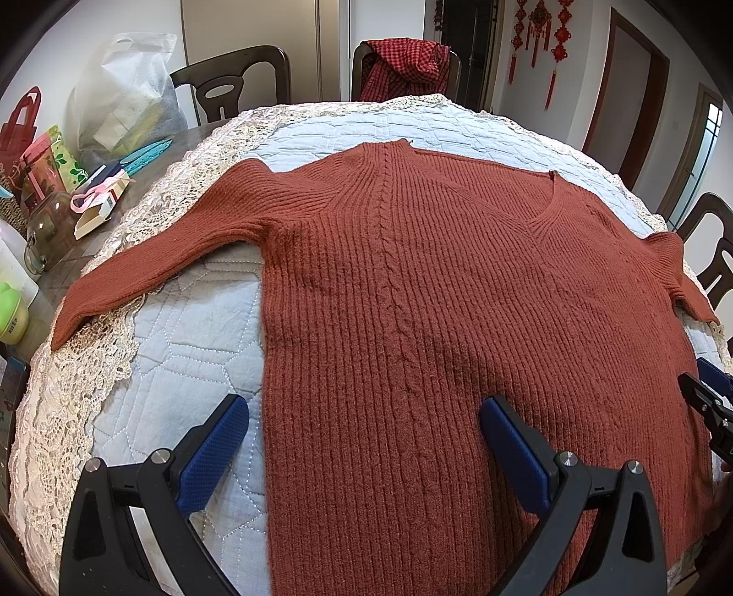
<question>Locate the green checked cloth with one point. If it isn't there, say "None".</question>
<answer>None</answer>
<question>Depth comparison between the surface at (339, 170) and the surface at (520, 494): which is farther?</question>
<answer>surface at (339, 170)</answer>
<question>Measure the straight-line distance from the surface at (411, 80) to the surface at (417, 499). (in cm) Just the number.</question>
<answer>105.7</answer>
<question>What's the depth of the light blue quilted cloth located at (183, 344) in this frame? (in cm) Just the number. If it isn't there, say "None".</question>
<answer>12.6</answer>
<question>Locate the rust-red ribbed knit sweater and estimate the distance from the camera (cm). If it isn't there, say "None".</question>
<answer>(435, 298), 13.5 cm</answer>
